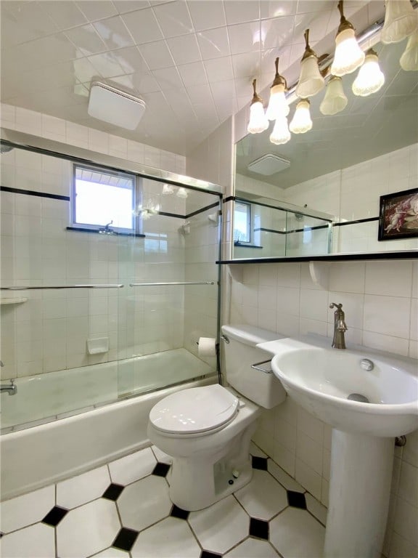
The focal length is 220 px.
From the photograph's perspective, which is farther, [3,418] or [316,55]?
[3,418]

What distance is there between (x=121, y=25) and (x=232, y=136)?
0.88 meters

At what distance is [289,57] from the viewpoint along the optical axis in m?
1.18

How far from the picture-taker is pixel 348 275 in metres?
0.99

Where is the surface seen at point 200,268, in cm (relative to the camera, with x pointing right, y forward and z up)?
(-8, 199, 10)

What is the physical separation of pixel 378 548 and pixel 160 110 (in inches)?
99.7

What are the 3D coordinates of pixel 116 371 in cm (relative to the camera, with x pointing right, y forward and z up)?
(-77, 182, -77)

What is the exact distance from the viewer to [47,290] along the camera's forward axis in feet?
5.82

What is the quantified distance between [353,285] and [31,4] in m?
1.88

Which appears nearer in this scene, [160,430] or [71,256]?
[160,430]

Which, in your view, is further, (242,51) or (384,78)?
(242,51)

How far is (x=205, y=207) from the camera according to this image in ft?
6.19

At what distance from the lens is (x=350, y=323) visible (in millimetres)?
981

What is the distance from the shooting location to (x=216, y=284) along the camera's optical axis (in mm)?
1863

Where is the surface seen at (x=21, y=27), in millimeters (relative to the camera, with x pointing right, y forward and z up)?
(-902, 1051, 1209)

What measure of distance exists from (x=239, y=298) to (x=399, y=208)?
103 cm

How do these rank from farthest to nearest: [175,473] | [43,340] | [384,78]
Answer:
[43,340] → [175,473] → [384,78]

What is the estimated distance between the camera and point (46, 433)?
1.16 m

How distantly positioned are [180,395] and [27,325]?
1.39 meters

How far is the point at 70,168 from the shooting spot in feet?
5.76

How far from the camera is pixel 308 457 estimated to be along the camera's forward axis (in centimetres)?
114

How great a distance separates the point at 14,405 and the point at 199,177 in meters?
2.23

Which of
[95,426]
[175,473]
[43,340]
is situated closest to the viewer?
[175,473]
